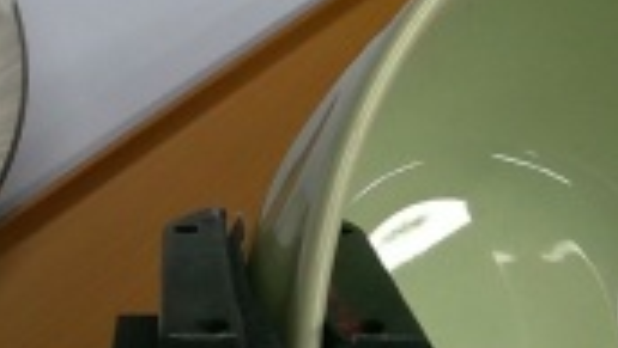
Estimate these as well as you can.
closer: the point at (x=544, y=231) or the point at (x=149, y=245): The point at (x=544, y=231)
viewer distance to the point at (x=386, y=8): 34 cm
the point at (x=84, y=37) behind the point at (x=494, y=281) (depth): 9 cm
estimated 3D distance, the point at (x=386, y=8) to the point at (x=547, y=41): 19 cm
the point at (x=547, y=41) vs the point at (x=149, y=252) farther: The point at (x=149, y=252)
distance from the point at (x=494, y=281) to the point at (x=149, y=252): 12 cm
